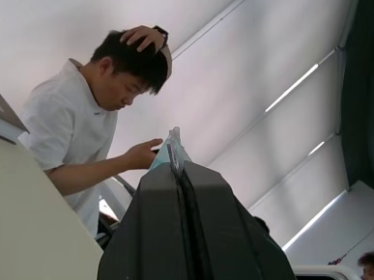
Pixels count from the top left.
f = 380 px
What depth would a depth sensor at the camera report for the person at pixel (84, 120), in cm? Return JSON. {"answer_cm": 99.0}
Along the viewing direction, how far away is the surface at (127, 41), in cm? Return JSON. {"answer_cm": 97.1}
Estimate the camera's range to the surface at (175, 149). Answer in cm. Return JSON. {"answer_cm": 10.4}
Does the surface at (59, 200) appear closer to the camera than the surface at (95, 170) in this picture? Return JSON. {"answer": true}
Depth order question: does the surface at (49, 167) come after the surface at (104, 139) going away from the camera? Return JSON. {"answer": false}
depth from camera for the surface at (155, 38)
Answer in cm. Return JSON. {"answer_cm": 98.3}
Please determine how far apart the person at pixel (84, 120) and the surface at (104, 139) are. Answer in cm. Return JSON. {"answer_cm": 10.2}
